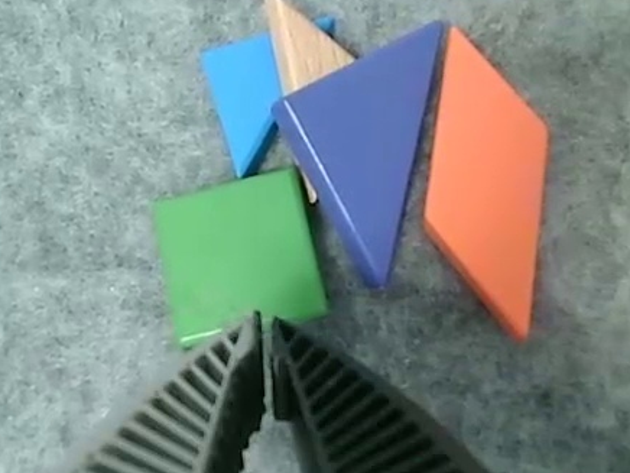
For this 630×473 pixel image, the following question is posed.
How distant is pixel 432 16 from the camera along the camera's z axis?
0.547 ft

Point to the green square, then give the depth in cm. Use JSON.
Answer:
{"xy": [237, 252], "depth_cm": 14.2}

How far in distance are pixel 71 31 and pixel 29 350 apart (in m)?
0.085

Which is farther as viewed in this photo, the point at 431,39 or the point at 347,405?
the point at 431,39

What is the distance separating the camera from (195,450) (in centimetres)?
9.3

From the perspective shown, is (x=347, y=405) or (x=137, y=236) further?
(x=137, y=236)

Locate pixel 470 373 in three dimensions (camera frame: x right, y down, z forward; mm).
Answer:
(35, 31, 144)

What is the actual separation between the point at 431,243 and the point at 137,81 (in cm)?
8.7

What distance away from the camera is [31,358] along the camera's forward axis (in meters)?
0.158

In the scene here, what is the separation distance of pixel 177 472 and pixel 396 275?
78 millimetres

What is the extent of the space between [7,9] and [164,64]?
1.92 inches

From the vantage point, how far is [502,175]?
0.144 m

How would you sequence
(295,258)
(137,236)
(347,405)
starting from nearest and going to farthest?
(347,405) < (295,258) < (137,236)

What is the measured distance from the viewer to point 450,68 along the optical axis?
0.151m

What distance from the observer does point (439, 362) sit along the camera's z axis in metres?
0.146

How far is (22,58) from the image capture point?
0.179 metres

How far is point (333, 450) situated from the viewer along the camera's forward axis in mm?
92

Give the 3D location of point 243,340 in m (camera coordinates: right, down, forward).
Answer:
(-0.013, 0.019, 0.118)
